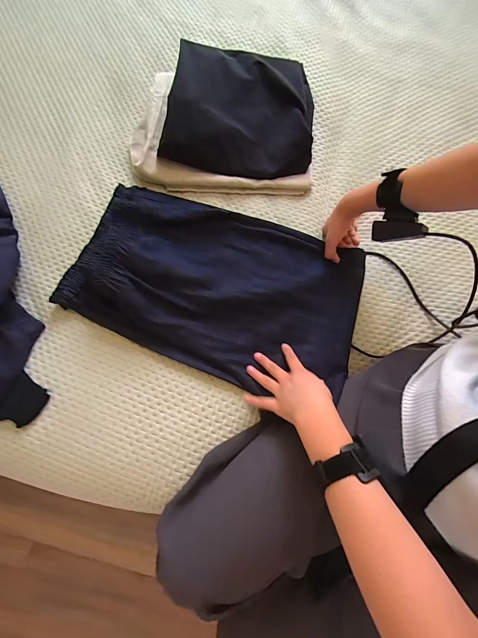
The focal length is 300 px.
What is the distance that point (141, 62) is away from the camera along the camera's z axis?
67.5cm

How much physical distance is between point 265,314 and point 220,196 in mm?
262

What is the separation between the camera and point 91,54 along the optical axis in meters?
0.672

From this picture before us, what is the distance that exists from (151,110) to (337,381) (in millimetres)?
611

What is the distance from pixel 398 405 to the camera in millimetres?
371

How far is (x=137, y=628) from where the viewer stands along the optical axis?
0.765 m

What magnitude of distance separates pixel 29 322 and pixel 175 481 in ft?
1.122

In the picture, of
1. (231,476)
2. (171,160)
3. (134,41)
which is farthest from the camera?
(134,41)

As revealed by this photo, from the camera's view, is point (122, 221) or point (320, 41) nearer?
point (122, 221)

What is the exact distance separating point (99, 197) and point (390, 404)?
60.0 centimetres

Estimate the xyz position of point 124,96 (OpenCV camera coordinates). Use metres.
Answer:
(-0.247, -0.482, 0.644)

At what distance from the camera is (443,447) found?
289 millimetres

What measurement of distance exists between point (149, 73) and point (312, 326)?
2.186ft

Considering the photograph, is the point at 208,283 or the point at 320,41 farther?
the point at 320,41

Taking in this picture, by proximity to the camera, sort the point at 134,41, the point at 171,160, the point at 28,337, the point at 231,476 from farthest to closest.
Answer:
1. the point at 134,41
2. the point at 171,160
3. the point at 28,337
4. the point at 231,476

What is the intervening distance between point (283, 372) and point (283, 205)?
33.1 centimetres

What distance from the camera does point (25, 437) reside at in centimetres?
43.2

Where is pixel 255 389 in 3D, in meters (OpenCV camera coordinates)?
(0.025, 0.107, 0.455)

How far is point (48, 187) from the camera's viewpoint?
1.863ft

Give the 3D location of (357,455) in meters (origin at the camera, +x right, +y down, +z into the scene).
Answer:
(0.116, 0.133, 0.290)

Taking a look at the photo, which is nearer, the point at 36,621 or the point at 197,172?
the point at 197,172

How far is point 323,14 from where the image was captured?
0.739 meters

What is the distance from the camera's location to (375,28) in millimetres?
735
